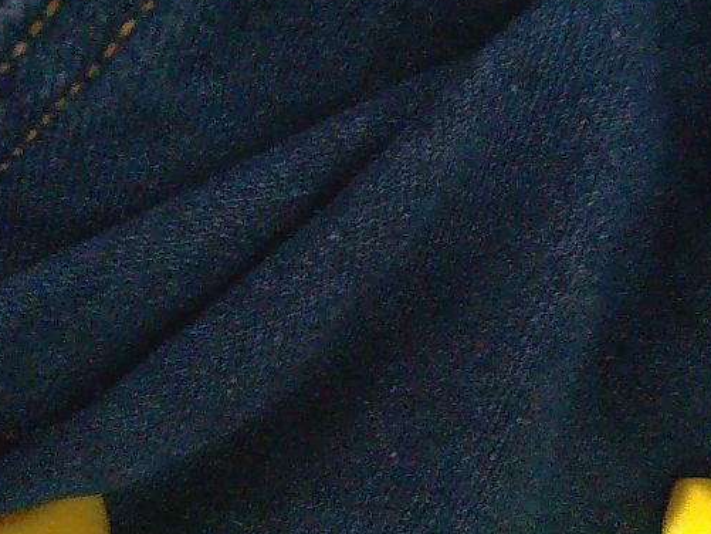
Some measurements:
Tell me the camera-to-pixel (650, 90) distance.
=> approx. 3.2 inches
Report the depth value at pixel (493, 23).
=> approx. 3.0 inches
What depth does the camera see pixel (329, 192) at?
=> approx. 3.1 inches
